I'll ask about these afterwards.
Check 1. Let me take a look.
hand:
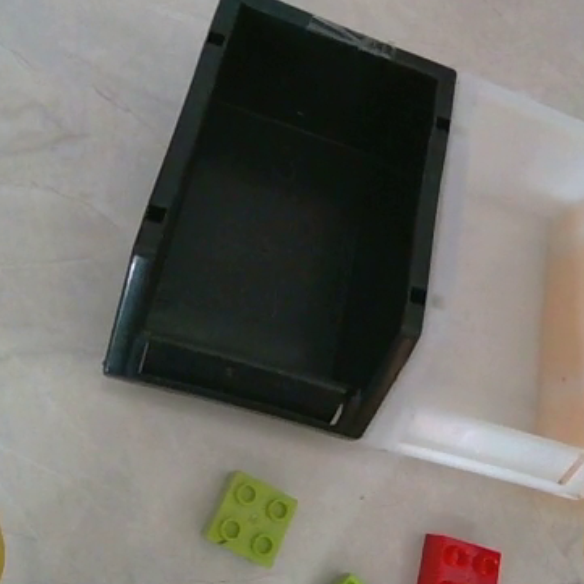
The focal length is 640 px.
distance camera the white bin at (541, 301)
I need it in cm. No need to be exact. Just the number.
38
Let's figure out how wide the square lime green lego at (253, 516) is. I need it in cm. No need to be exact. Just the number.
3
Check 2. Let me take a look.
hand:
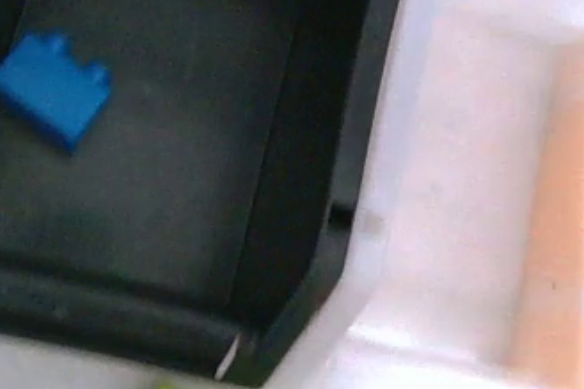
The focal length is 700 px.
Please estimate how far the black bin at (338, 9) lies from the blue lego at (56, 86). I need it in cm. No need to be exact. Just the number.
10
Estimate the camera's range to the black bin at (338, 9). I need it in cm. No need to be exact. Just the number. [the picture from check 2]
24
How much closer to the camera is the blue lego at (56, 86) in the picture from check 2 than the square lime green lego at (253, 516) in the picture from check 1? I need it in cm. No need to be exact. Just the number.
7
